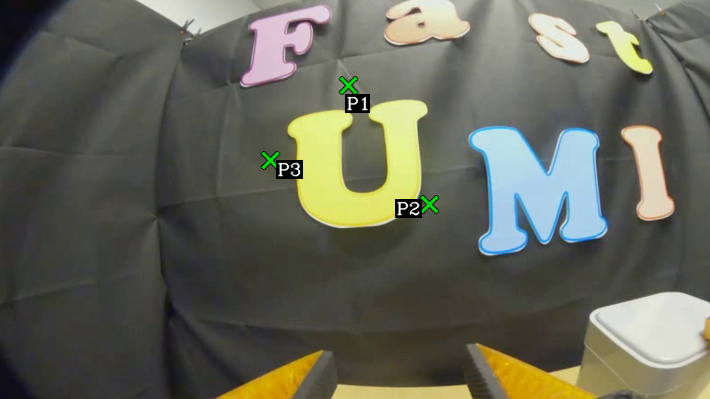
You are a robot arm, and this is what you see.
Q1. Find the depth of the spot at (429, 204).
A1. Roughly 64.9 cm.

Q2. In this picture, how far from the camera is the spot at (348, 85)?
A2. Roughly 72.9 cm.

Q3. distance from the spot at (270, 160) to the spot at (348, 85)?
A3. Roughly 30.6 cm.

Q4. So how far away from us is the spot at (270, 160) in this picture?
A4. Roughly 74.1 cm.

